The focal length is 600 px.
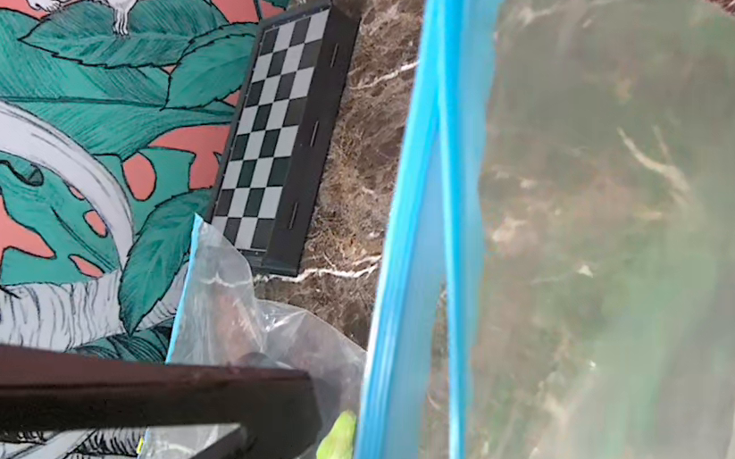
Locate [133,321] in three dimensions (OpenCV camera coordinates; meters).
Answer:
(-0.253, 0.097, 0.708)

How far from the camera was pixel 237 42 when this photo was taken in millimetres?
740

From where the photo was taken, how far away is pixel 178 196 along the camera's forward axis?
0.720 m

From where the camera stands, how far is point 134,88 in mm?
678

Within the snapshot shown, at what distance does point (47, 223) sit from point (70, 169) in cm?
5.5

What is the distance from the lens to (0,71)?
1.987 ft

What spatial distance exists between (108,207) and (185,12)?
0.710ft

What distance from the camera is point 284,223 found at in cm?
54.6

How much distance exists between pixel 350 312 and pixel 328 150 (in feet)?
0.516

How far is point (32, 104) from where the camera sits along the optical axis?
0.624 m

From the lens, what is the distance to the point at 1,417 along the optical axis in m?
0.111

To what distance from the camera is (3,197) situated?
61.9 centimetres

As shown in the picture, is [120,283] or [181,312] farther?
[120,283]

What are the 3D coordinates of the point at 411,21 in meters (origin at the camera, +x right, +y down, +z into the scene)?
(0.043, -0.173, 0.540)

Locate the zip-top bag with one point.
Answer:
[616,244]

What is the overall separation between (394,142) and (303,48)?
14.5 cm
